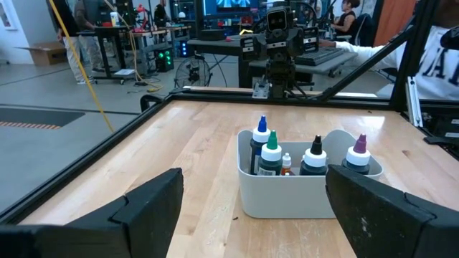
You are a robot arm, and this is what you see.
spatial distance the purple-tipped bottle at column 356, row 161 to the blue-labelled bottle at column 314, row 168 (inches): 2.1
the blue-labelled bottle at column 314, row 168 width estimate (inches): 1.1
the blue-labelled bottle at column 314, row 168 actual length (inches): 1.7
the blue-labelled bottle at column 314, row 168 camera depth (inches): 11.7
